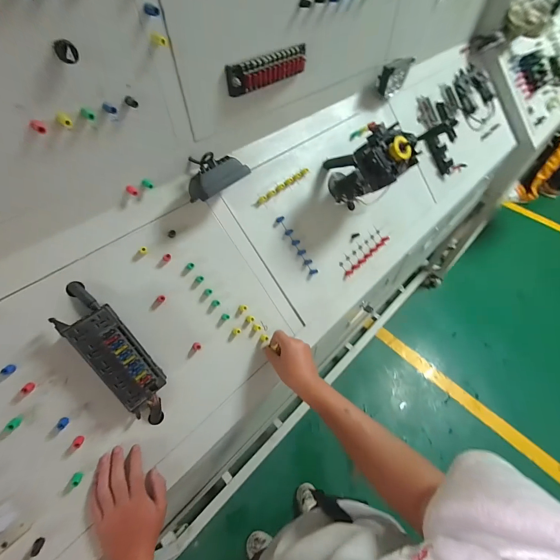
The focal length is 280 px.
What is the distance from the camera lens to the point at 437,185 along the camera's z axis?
901mm

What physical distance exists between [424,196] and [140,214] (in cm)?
80.2

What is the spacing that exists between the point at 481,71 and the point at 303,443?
169.0 centimetres

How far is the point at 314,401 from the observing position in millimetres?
496

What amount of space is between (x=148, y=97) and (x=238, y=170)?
0.564ft

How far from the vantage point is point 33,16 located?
1.023 ft

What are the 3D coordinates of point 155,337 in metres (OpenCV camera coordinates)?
(-0.225, 0.105, 0.504)

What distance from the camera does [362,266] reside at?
73.0cm

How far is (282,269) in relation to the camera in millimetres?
631

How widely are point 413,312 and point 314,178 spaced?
1.509 metres

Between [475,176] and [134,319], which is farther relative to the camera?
[475,176]

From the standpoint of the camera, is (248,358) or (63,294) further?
(248,358)

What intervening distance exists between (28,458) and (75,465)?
63 mm

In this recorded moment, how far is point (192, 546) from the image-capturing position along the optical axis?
111.0cm

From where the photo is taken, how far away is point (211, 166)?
48.9cm

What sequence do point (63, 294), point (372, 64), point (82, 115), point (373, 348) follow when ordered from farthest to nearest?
point (373, 348)
point (372, 64)
point (63, 294)
point (82, 115)

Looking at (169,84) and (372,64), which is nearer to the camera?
(169,84)

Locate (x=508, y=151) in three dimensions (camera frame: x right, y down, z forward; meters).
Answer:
(0.948, -0.531, 1.153)

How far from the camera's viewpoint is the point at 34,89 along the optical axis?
34.7 cm

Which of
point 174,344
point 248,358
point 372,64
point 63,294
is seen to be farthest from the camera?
point 372,64

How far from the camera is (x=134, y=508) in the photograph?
0.432 metres

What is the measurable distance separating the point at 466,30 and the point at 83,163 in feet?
4.492

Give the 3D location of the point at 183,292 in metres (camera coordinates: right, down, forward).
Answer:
(-0.183, 0.024, 0.527)
